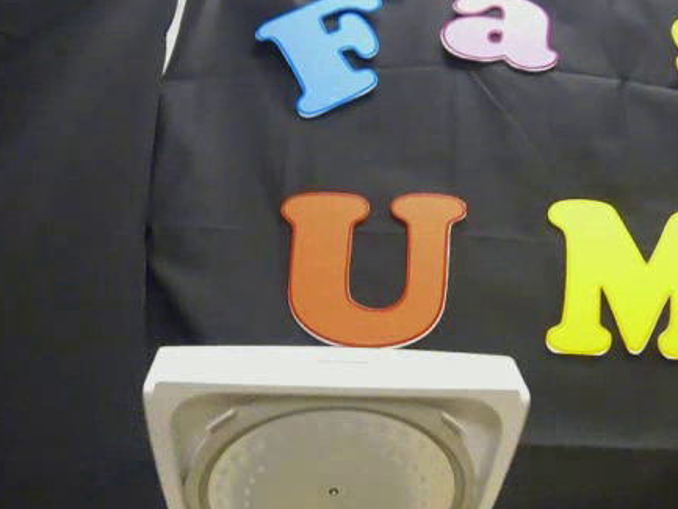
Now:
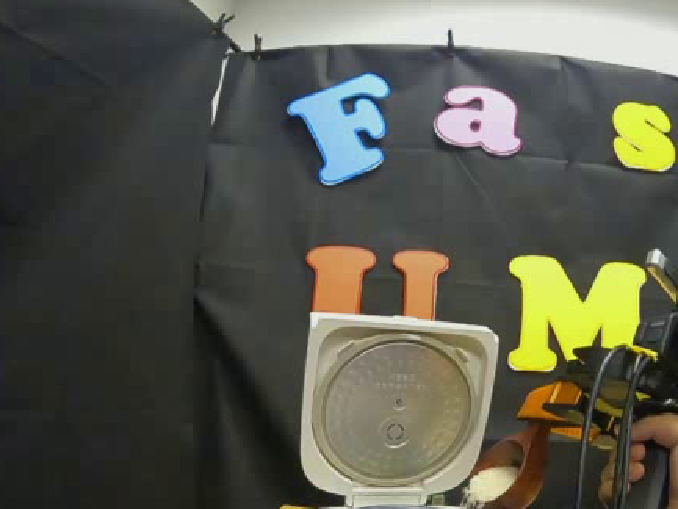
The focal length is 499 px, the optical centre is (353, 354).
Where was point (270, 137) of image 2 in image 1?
[236, 67]
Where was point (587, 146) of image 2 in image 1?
[644, 64]
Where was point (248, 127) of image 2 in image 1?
[209, 59]
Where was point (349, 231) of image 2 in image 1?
[336, 173]
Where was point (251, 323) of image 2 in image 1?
[215, 294]
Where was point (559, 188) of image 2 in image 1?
[611, 114]
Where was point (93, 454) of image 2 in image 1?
[33, 468]
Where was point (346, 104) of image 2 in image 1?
[328, 21]
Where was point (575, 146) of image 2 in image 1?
[627, 63]
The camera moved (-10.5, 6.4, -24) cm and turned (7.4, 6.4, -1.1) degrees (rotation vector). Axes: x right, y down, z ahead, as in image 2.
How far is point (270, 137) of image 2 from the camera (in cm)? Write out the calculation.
Same point in image 1: (236, 67)
Lens distortion: too large to triangulate
Estimated depth ≈ 110.4 cm
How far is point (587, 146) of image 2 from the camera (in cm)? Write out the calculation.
Same point in image 1: (644, 64)
Lens distortion: too large to triangulate
Estimated depth ≈ 102.2 cm
